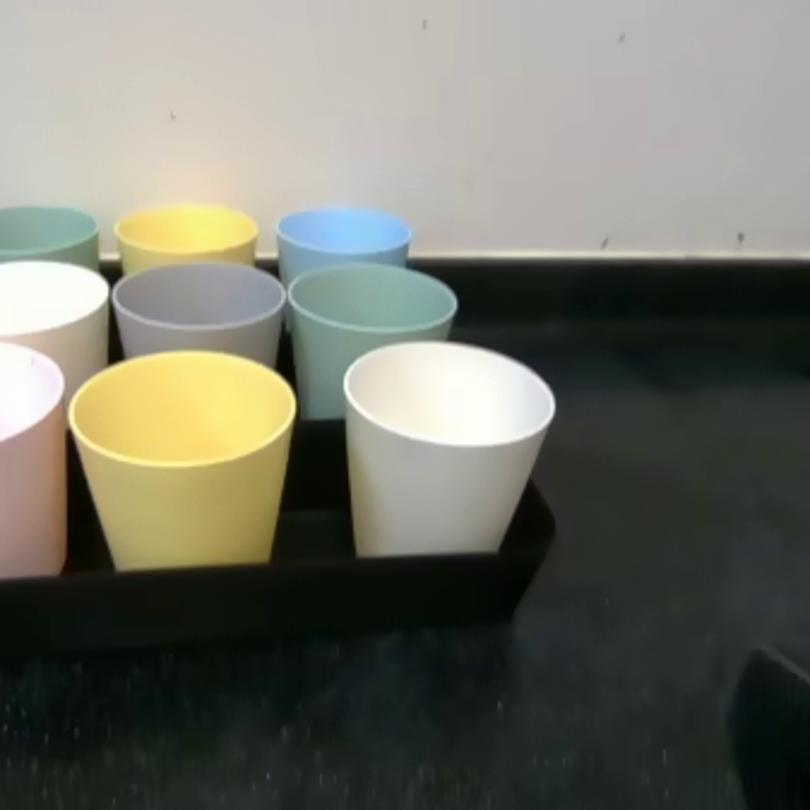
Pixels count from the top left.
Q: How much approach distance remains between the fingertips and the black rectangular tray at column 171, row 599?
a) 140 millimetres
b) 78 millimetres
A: a) 140 millimetres
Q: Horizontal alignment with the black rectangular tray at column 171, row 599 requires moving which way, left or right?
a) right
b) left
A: b) left
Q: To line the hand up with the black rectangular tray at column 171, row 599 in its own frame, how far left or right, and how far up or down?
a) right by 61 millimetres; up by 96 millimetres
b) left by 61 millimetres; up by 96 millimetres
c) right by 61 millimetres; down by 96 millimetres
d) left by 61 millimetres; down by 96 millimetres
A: d) left by 61 millimetres; down by 96 millimetres
